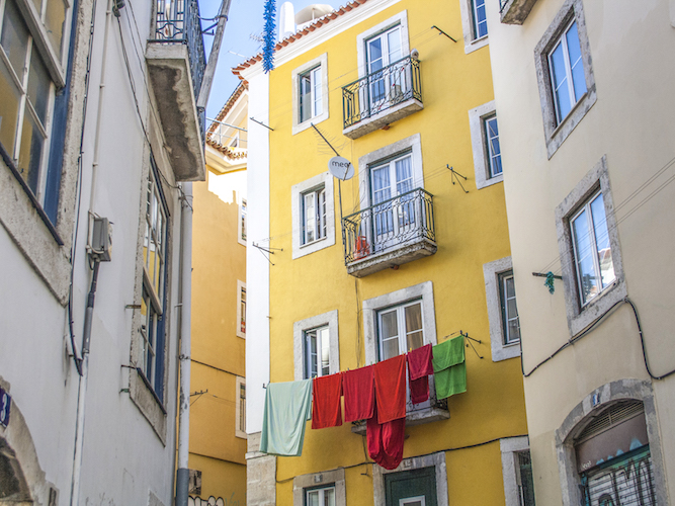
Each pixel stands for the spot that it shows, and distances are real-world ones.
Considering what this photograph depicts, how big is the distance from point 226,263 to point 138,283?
14.1 metres

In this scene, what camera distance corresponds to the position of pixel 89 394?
617 centimetres

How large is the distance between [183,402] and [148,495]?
6.09 feet

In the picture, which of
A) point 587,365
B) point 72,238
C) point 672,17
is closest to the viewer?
point 72,238

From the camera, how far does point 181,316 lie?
10.8 meters

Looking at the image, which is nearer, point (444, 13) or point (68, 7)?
point (68, 7)

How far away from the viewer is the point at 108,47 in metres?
7.10

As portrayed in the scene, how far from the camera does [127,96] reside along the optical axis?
7.94 metres

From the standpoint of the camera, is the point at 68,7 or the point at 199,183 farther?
the point at 199,183

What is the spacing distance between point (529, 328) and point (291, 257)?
7.81 meters

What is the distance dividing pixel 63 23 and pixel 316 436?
458 inches

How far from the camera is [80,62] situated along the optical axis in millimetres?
6041

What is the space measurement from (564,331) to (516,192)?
2.66 m

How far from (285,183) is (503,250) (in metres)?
6.22

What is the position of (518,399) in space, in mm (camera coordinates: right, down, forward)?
(3126, 2523, 13416)

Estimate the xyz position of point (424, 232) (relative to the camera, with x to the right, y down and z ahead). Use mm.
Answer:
(1718, -410, 15371)

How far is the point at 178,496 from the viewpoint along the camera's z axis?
10.0 m

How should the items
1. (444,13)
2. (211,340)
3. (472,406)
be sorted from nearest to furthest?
(472,406)
(444,13)
(211,340)

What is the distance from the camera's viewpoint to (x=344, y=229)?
16.9m

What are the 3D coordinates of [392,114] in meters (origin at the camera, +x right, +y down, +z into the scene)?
(1.19, -3.00, 16.91)

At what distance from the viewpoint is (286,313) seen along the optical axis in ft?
57.4

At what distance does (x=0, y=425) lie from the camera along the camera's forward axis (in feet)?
13.3

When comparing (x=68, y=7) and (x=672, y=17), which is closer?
(x=68, y=7)
